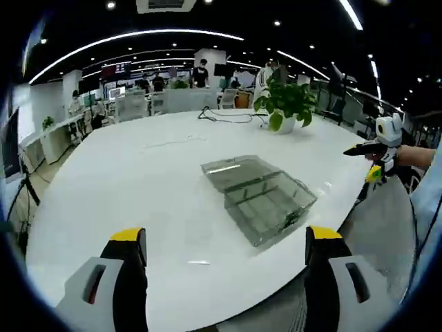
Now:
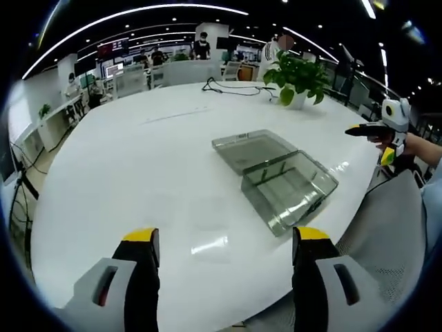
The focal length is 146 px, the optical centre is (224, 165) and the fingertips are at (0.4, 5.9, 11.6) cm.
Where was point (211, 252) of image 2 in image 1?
[195, 262]
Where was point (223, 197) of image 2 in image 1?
[209, 214]
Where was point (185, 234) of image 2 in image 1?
[173, 248]
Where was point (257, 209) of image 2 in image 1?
[238, 224]
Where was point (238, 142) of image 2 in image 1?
[226, 167]
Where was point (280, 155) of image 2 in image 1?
[262, 175]
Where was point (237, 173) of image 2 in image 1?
[221, 193]
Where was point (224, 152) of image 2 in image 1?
[211, 175]
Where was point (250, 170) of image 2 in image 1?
[231, 189]
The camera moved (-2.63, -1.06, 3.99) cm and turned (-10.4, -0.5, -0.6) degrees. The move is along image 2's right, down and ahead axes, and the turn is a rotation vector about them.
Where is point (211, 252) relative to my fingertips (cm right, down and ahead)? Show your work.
Match in image 1: (195, 262)
Lens distortion: too large to triangulate
Depth ≈ 17.2 cm
Right of the camera ≈ -1.9 cm
Down from the camera ≈ 11.8 cm
From the fingertips = (right, down, depth) - fingertips = (-1.9, 11.8, 17.2) - (0.4, 5.9, 11.6) = (-2.3, 5.9, 5.6) cm
Between the fingers? no
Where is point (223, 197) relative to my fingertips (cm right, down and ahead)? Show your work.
Match in image 1: (209, 214)
Lens distortion: too large to triangulate
Depth ≈ 24.3 cm
Right of the camera ≈ -0.2 cm
Down from the camera ≈ 5.5 cm
From the fingertips = (right, down, depth) - fingertips = (-0.2, 5.5, 24.3) - (0.4, 5.9, 11.6) = (-0.6, -0.4, 12.7) cm
Between the fingers? no
